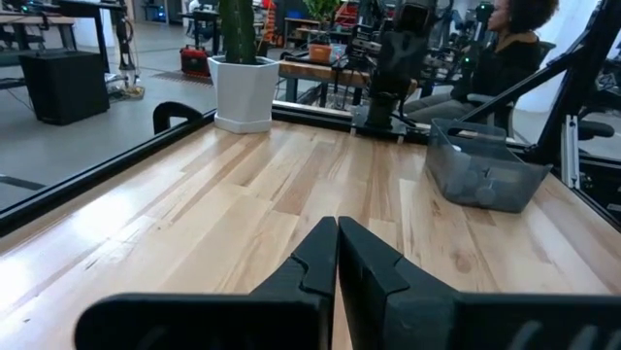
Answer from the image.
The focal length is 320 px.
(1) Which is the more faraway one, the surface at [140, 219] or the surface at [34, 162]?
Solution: The surface at [34, 162]
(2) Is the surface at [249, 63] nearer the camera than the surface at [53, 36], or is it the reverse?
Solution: The surface at [249, 63]
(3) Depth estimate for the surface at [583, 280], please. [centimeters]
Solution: 35.5 cm
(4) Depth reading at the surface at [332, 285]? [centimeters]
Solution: 6.3 cm
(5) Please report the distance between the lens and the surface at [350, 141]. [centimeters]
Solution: 69.3 cm
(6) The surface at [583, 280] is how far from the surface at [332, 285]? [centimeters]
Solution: 43.3 cm
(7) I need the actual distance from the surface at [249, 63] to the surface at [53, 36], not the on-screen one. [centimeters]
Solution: 405.1 cm
